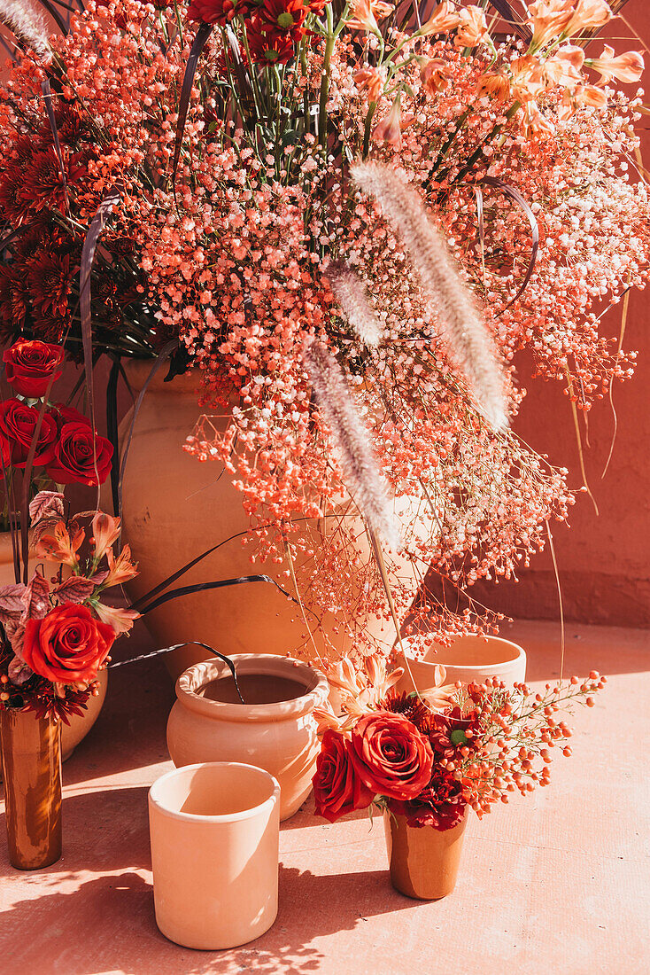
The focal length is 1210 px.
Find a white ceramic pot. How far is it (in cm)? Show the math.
Pixel: (213, 854)
Edge pixels: (213, 948), (215, 763)
Apparent size = √((215 - 213)² + (948 - 763)²) = 185 px
True size ≈ 14.5 cm
Distance = focal length × true size / apparent size = 1210 × 14.5 / 185 = 94.8 cm
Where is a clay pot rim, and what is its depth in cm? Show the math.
Pixel: (252, 666)
Edge pixels: (176, 689), (328, 686)
Apparent size = √((328 - 176)² + (689 - 686)²) = 152 px
True size ≈ 14.3 cm
Distance = focal length × true size / apparent size = 1210 × 14.3 / 152 = 113.8 cm
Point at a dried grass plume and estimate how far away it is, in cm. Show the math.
Pixel: (442, 285)
Edge pixels: (375, 163), (506, 426)
Apparent size = √((506 - 375)² + (426 - 163)²) = 294 px
True size ≈ 21.7 cm
Distance = focal length × true size / apparent size = 1210 × 21.7 / 294 = 89.3 cm
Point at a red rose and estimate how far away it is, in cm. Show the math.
Pixel: (67, 643)
Edge pixels: (22, 651), (114, 636)
Apparent size = √((114 - 22)² + (651 - 636)²) = 93 px
True size ≈ 7.4 cm
Distance = focal length × true size / apparent size = 1210 × 7.4 / 93 = 96.3 cm
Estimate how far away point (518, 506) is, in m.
1.155
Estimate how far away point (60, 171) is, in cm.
105.9
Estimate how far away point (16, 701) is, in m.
1.028
